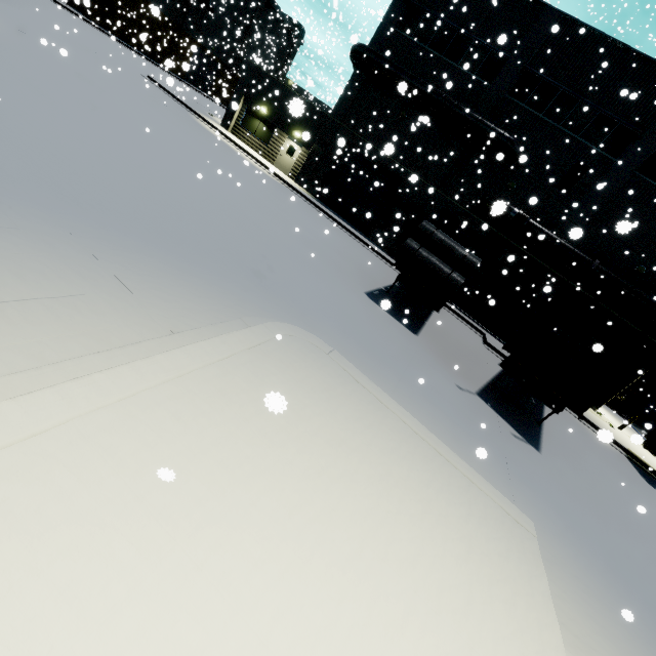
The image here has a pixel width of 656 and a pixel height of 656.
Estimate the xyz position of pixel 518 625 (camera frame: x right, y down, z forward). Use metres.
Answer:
(2.01, 3.15, 3.46)

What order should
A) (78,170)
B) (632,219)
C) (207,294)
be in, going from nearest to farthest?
(207,294) → (78,170) → (632,219)

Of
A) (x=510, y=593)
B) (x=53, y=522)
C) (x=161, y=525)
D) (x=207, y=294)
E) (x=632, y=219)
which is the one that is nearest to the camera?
(x=53, y=522)

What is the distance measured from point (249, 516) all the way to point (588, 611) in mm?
5556

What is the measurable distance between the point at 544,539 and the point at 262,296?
22.2 feet

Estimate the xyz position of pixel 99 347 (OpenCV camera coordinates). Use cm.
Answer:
(-247, 22, 355)

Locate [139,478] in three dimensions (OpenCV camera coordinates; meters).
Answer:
(-1.43, 1.14, 2.49)

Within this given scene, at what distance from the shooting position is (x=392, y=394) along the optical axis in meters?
6.68

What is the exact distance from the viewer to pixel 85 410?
8.64ft

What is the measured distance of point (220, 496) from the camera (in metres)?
2.73

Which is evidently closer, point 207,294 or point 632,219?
point 207,294

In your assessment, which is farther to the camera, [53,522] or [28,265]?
[28,265]

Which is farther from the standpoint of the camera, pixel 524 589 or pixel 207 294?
pixel 207 294

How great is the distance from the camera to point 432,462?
500 centimetres

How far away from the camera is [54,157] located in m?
6.43

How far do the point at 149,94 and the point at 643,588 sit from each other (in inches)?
1113

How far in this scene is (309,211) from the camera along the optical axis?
19.2m

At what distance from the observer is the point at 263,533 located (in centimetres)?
270

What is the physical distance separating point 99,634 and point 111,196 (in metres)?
7.05

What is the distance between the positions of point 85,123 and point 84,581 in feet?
37.1

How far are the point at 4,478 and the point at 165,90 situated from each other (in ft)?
102

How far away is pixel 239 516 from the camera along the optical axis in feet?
8.86

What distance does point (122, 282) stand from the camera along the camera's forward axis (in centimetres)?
459
